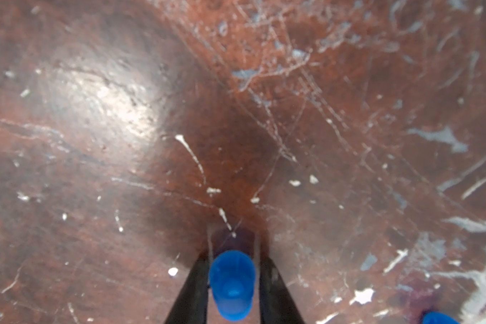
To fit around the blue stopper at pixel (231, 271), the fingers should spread 0.015 meters.
